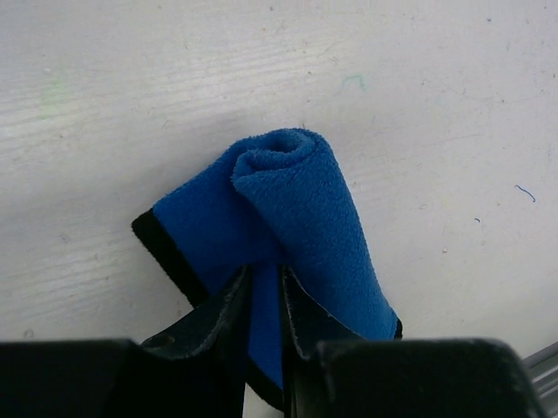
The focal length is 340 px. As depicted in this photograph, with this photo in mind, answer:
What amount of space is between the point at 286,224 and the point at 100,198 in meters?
0.089

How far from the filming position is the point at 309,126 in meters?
0.175

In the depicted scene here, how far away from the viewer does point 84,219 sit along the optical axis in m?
0.149

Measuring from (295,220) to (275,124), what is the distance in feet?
0.233

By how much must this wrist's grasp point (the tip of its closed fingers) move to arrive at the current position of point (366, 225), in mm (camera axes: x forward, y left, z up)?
(48, -55, 17)

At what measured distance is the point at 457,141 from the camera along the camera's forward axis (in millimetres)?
206

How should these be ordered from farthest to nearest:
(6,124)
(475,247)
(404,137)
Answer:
(475,247) → (404,137) → (6,124)

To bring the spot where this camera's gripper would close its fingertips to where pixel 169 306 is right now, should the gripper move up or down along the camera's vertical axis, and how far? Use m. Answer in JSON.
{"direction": "down", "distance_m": 0.023}

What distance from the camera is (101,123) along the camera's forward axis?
5.70 inches

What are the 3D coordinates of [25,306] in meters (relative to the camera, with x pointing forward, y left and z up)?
(0.148, 0.114, -0.042)

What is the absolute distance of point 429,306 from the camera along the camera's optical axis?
0.223 metres

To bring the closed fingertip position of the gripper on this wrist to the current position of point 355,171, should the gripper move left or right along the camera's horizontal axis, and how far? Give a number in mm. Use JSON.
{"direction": "right", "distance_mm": 47}

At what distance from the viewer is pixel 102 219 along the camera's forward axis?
0.152 meters

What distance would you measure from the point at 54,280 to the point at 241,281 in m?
0.094

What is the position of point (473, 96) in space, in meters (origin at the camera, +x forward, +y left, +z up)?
(0.204, -0.115, 0.070)

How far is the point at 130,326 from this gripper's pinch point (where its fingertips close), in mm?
75

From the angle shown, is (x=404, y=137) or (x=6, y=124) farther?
(x=404, y=137)

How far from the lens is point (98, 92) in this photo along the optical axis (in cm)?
14.2

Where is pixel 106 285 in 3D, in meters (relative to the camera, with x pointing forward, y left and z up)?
(0.157, 0.083, -0.034)

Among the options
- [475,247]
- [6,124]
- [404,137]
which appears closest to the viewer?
[6,124]

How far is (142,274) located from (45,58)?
0.099 meters

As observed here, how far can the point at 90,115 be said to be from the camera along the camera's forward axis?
0.469ft

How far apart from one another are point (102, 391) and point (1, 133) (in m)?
0.150

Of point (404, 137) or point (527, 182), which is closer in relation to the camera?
point (404, 137)

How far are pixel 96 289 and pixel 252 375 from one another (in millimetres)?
85

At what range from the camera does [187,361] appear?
0.140 ft
